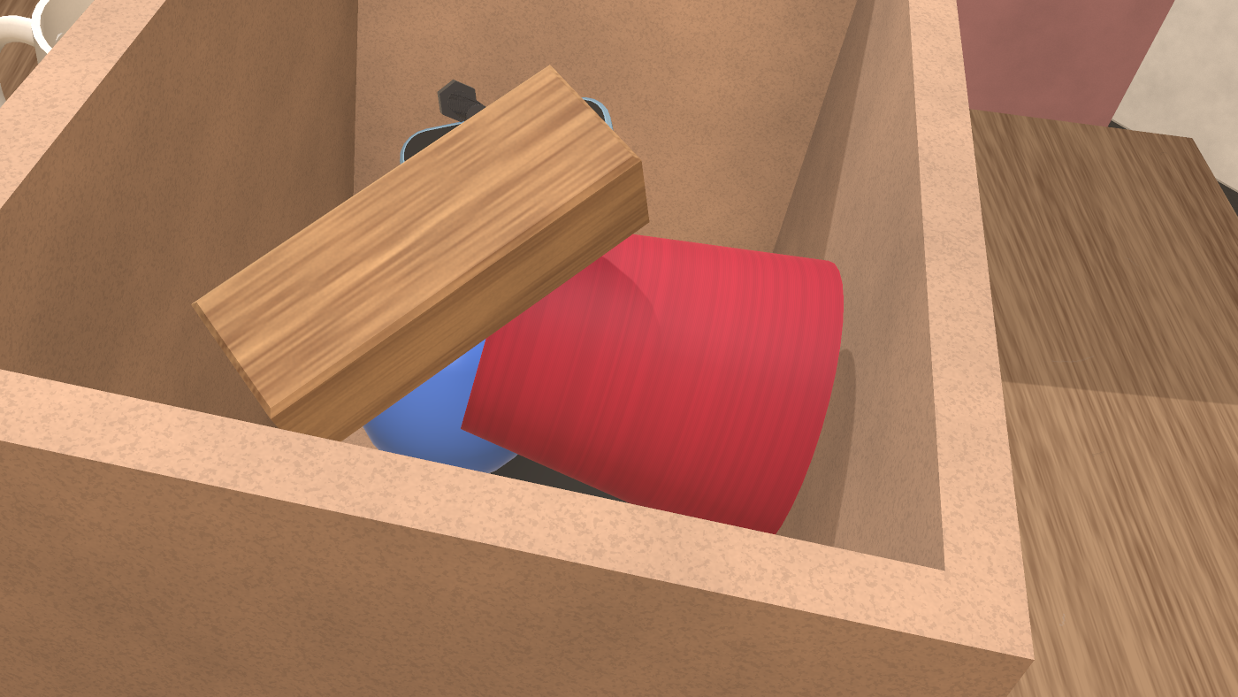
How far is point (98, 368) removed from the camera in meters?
0.29

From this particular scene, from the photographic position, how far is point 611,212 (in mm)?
287

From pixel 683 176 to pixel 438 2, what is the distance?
11.3 centimetres

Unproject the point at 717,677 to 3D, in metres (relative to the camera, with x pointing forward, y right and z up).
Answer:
(0.212, 0.016, -0.055)

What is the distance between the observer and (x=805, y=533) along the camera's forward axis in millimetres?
325

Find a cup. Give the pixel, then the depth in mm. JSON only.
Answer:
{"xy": [671, 378], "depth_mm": 296}

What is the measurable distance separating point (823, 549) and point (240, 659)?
107mm

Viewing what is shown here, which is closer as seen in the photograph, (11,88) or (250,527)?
(250,527)

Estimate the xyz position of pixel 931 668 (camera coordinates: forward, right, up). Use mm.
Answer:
(201, 50, -51)

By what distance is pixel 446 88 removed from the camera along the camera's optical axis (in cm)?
43.9

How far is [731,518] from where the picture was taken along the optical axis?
1.015ft

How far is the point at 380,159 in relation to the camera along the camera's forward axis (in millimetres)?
508

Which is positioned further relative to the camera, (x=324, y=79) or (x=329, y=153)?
(x=329, y=153)

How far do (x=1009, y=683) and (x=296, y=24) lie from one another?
0.950ft

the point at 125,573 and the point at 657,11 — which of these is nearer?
the point at 125,573

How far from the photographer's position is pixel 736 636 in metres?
0.20

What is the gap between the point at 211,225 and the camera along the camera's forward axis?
348 millimetres

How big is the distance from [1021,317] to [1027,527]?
0.13m
